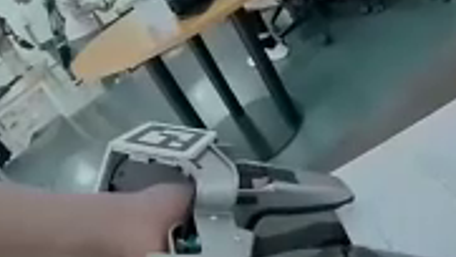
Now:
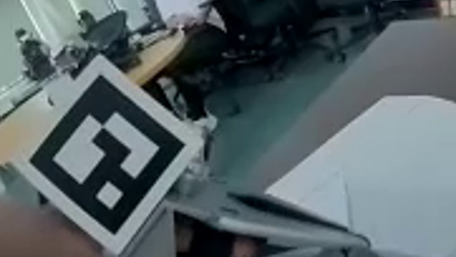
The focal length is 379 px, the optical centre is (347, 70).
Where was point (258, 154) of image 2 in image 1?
[347, 98]
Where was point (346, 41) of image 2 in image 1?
out of view
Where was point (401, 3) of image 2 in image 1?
out of view
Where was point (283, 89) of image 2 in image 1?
[381, 22]
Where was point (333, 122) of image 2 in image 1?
[445, 93]
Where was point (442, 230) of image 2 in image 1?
out of view
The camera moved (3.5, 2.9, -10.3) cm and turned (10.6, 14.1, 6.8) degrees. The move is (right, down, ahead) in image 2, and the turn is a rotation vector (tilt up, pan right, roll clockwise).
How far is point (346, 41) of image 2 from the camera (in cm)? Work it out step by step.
Same point in image 1: out of view, so can't triangulate
Depth by eye ≈ 286.0 cm
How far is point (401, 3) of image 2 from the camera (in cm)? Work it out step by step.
Same point in image 1: out of view, so can't triangulate
Depth by eye ≈ 299.2 cm
